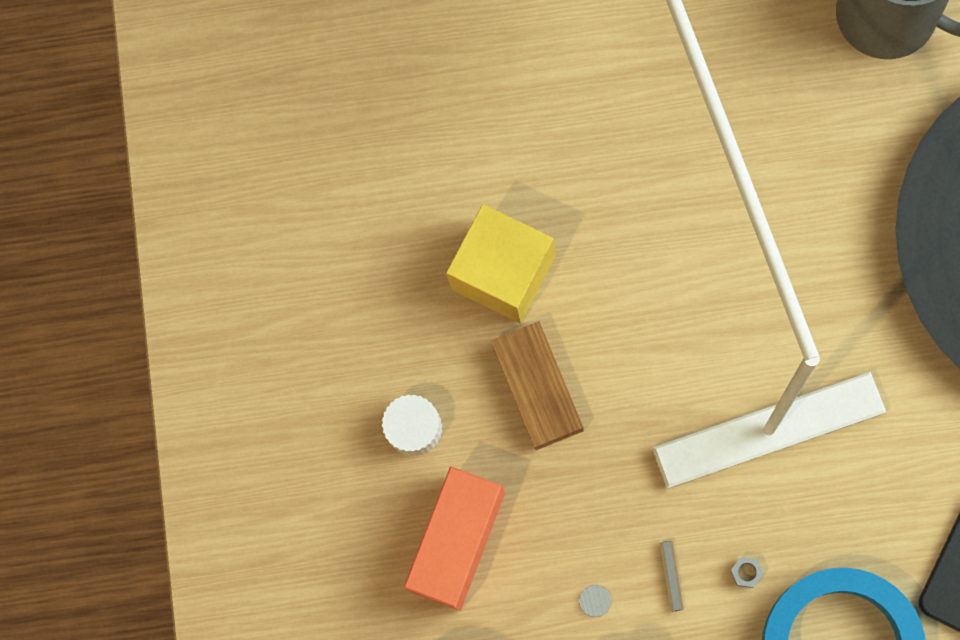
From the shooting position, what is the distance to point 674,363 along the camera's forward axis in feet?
4.344

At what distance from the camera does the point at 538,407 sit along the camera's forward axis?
1.305 m

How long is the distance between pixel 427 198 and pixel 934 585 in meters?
0.446

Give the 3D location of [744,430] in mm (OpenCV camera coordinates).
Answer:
(183, 76, 1299)

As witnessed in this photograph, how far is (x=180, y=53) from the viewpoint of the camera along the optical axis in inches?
54.89

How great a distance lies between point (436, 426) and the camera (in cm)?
129.9

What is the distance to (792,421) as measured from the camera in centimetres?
129.8

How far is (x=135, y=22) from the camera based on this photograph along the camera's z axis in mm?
1401

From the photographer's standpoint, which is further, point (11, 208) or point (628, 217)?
point (11, 208)

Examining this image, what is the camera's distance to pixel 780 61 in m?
1.363

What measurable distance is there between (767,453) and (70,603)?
1069mm

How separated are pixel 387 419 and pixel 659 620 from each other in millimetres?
232

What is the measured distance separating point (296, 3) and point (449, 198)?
19.0cm

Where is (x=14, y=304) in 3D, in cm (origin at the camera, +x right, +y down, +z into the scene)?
(-54.0, -1.8, 218.3)

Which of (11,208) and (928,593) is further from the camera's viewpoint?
(11,208)

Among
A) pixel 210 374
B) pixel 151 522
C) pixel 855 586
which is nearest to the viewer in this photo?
pixel 855 586

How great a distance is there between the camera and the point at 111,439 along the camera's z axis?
7.034 feet
